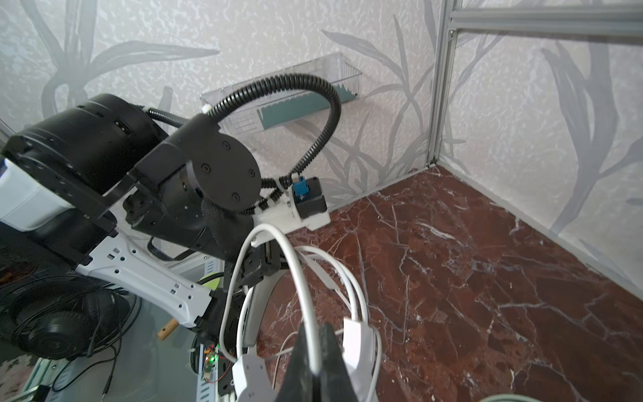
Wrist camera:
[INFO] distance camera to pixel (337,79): 59.7 cm.
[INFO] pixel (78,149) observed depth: 15.7 cm.
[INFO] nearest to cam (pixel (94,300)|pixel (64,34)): Pixel (64,34).
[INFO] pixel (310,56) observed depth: 55.2 cm.
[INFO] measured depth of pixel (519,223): 56.3 cm.
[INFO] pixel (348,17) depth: 53.2 cm.
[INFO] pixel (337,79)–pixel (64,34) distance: 54.7 cm.
